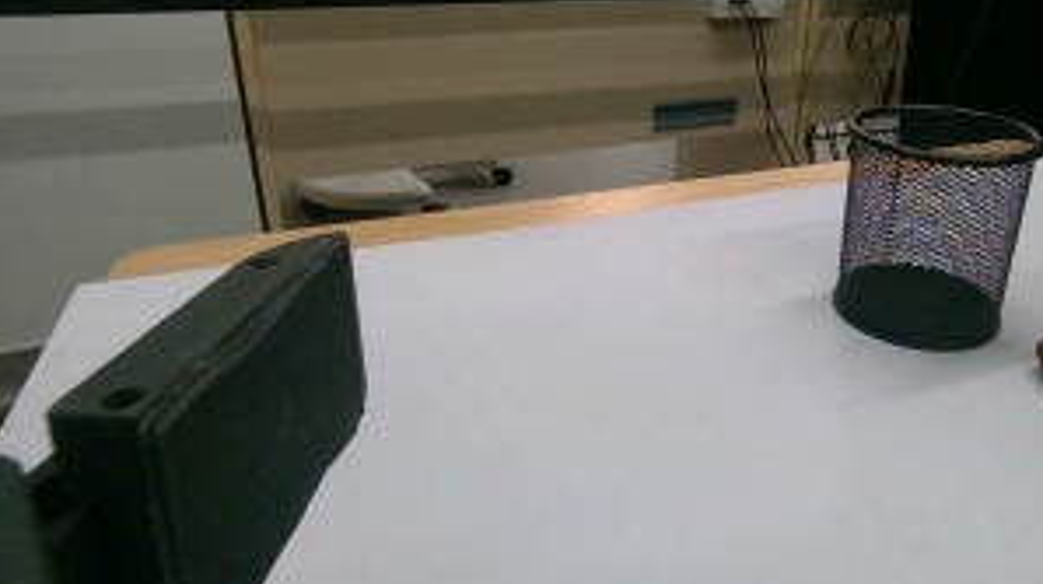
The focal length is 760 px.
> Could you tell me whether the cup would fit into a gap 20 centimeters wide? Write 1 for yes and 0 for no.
1
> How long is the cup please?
About 12.5 centimeters.
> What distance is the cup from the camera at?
About 34.0 centimeters.
